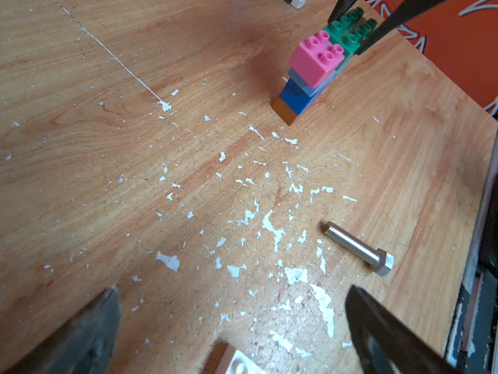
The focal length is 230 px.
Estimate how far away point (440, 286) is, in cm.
24.4
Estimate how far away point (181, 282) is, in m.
0.173
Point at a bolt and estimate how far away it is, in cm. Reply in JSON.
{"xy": [379, 258], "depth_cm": 21.7}
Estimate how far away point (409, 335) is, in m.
0.068
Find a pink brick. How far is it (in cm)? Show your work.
Pixel: (318, 56)
Endpoints: (301, 42), (331, 72)
Apparent span = sqrt((331 - 301)**2 + (72 - 42)**2) = 42 px
True span ~ 3.7 cm
Depth = focal length * true span / apparent span = 230 * 3.7 / 42 = 20.3 cm
